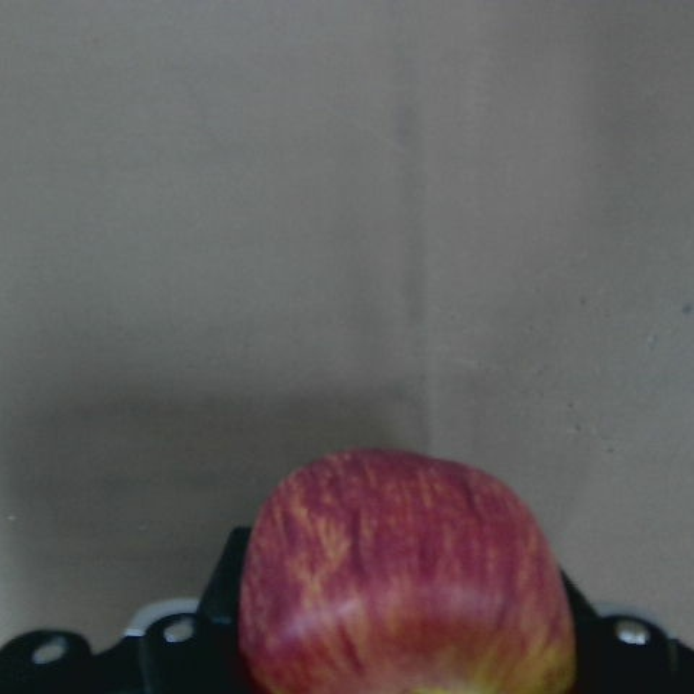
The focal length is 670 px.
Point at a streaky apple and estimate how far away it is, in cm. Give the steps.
Pixel: (401, 574)
Opposite edges: (243, 571), (558, 571)
Span in pixels = 558 - 243 = 315 px
Physical span ≈ 5.5 cm
Depth = focal length · physical span / span in pixels = 670 · 5.5 / 315 = 11.7 cm
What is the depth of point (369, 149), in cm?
14.1
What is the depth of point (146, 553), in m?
0.159
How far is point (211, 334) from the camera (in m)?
0.149
